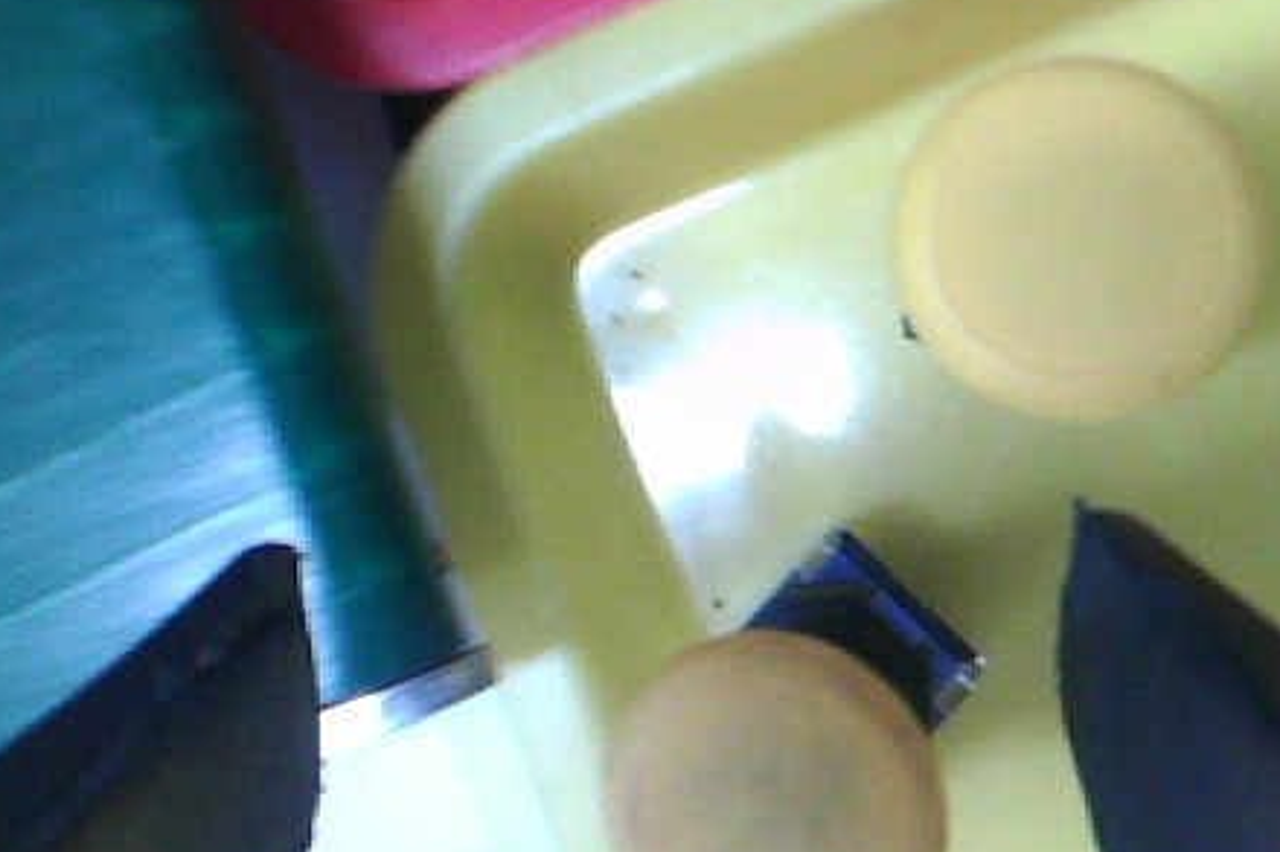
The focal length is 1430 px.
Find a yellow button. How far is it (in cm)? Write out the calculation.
Position in the image: (1080, 222)
Opposite edges: (897, 239), (1261, 239)
Size in pixels = 1261 - 897 = 364 px
Physical size ≈ 3.7 cm
Depth = focal length × physical size / size in pixels = 1430 × 3.7 / 364 = 14.5 cm
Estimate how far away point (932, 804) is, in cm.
15.6
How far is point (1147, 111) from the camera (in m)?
0.150
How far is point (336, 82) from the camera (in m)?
0.224
